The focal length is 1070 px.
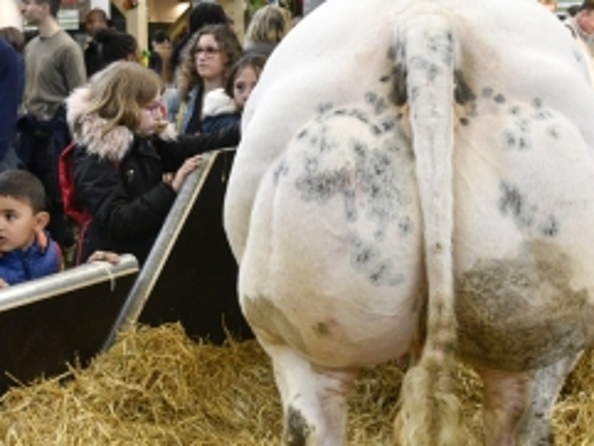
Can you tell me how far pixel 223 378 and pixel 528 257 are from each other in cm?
164

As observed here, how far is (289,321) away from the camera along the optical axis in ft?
6.18

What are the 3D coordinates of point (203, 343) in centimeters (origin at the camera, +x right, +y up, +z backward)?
(-30, -38, -337)

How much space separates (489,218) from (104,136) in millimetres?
2041

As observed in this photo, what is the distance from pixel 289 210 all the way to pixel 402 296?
0.24 m

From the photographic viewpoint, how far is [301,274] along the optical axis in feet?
5.95

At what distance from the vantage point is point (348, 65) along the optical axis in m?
1.90

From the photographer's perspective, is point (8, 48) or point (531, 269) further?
point (8, 48)

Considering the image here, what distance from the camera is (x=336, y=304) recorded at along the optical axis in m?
1.80

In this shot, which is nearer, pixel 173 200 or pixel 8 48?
pixel 173 200

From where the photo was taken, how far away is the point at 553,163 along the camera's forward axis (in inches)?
71.3

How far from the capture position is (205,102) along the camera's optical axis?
14.7ft

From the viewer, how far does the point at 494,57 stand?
6.17 feet

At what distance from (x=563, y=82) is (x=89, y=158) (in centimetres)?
204

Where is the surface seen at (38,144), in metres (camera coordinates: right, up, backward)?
(-1.48, 0.45, -6.01)

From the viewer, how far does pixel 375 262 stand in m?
1.77

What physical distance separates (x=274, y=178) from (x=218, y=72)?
2.89 meters

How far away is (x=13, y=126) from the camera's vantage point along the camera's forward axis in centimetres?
528

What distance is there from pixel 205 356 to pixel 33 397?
0.70 metres

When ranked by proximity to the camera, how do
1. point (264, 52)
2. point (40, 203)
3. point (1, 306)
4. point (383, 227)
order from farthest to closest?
point (264, 52) → point (40, 203) → point (1, 306) → point (383, 227)

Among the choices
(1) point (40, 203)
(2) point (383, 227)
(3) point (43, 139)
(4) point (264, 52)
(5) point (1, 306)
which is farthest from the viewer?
(3) point (43, 139)

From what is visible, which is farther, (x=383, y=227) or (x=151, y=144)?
(x=151, y=144)

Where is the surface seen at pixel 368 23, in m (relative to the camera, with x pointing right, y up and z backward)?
(0.13, 0.36, -1.97)
